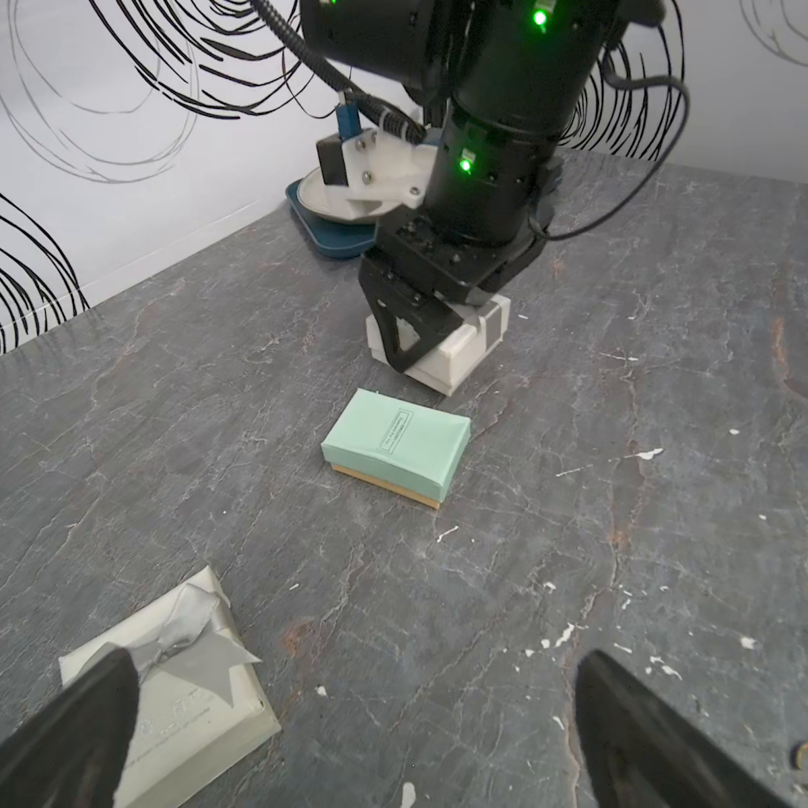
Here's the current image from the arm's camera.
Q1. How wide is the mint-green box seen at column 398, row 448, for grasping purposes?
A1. 5.3 cm

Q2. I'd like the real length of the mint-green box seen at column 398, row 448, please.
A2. 8.1 cm

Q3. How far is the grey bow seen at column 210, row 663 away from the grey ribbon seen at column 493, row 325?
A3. 25.6 cm

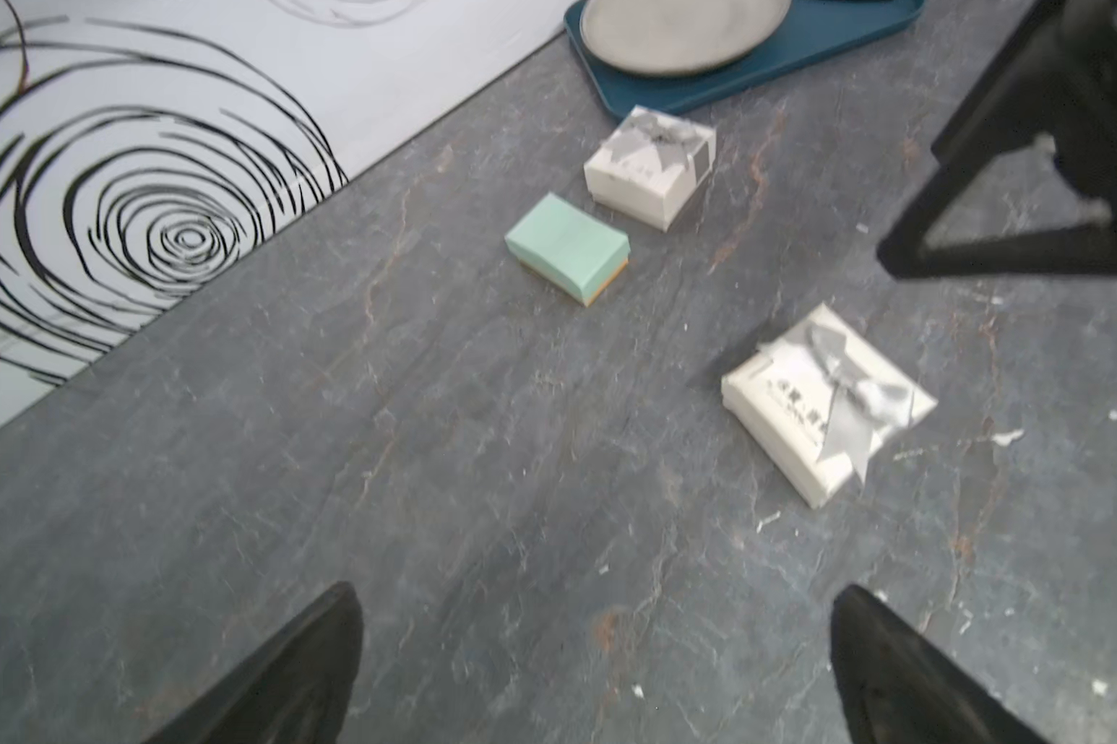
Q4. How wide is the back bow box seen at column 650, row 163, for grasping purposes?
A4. 8.1 cm

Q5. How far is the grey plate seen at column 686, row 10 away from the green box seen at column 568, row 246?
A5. 31.1 cm

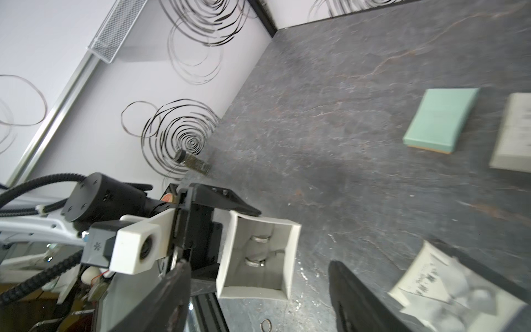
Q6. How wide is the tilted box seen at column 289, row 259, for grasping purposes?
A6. 7.4 cm

